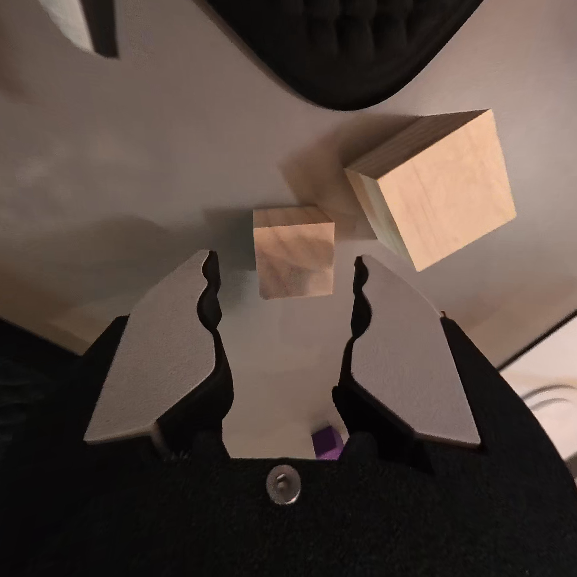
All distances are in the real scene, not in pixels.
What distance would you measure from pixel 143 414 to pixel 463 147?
5.61 inches

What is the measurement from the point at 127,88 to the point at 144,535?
170mm

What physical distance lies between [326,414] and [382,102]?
0.750 feet

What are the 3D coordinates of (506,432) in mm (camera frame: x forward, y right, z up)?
(63, 44, -29)

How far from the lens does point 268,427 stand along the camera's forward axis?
0.838 feet

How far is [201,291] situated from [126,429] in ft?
0.152

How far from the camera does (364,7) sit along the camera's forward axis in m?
0.120

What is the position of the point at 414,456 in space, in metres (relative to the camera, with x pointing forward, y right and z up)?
(0.063, 0.026, -0.034)

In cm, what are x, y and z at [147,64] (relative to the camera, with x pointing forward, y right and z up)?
(13.5, -6.6, 10.4)

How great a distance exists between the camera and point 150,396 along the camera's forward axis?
6.8 centimetres

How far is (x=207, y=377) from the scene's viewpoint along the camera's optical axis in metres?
0.072

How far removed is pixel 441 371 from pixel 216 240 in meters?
0.139

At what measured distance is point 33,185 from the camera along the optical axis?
0.152 meters

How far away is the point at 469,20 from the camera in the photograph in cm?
14.0

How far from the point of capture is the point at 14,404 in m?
0.191

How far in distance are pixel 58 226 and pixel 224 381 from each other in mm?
153

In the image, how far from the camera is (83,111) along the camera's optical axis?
140mm

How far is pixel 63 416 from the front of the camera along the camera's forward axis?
0.064 m
